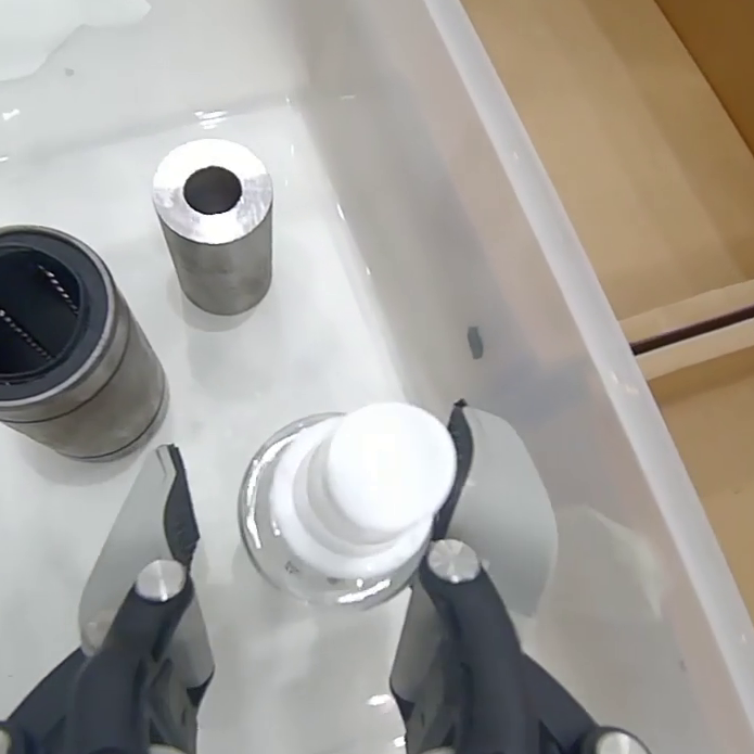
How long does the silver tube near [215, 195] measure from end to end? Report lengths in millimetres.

Around 59 millimetres

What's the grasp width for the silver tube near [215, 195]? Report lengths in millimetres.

Around 34 millimetres

